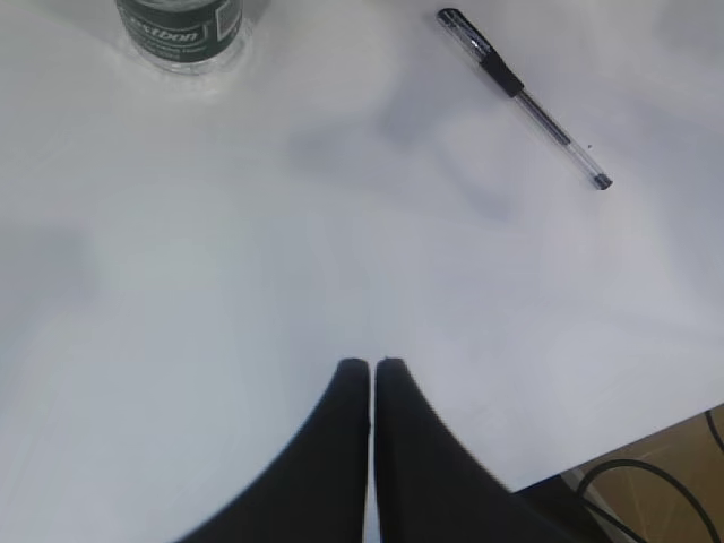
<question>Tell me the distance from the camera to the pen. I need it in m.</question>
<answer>0.347 meters.</answer>
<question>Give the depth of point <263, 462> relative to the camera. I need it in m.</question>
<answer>0.298 meters.</answer>
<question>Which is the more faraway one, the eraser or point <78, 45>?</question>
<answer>No eraser in view.</answer>
